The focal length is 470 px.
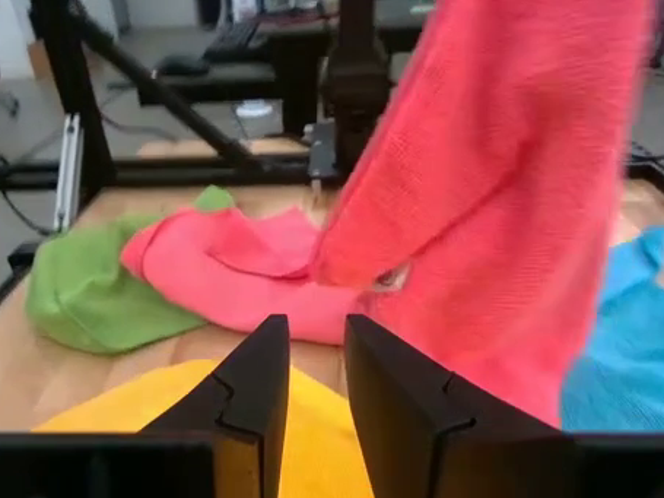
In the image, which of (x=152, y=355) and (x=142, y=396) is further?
(x=152, y=355)

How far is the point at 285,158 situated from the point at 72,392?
0.431m

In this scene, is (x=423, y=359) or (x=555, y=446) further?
(x=423, y=359)

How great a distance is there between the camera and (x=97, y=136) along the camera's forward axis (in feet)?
2.018

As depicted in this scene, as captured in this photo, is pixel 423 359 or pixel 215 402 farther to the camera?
pixel 423 359

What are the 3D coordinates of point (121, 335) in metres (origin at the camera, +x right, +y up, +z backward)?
(-0.180, -0.074, -0.386)

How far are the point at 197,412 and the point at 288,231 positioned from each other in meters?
0.459

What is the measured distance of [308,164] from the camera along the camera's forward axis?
2.164ft

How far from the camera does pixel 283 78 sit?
91.8cm

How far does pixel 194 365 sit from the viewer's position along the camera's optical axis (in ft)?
1.092

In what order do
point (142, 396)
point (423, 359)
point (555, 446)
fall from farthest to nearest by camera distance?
1. point (142, 396)
2. point (423, 359)
3. point (555, 446)

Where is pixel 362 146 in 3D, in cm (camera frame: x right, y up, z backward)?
(3.8, 13.4, -62.9)

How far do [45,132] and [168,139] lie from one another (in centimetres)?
282.4

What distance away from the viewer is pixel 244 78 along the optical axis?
935 mm

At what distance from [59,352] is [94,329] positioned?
37mm

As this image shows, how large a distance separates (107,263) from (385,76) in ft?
1.270

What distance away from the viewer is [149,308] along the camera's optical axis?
16.03 inches

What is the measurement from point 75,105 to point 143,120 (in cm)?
17.9

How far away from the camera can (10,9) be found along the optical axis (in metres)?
3.891

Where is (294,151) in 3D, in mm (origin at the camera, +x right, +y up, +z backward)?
(-60, 151, -729)

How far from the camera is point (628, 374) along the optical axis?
1.155 feet

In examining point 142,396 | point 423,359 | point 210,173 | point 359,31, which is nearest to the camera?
point 423,359

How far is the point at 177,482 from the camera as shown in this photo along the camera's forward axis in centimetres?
3.4
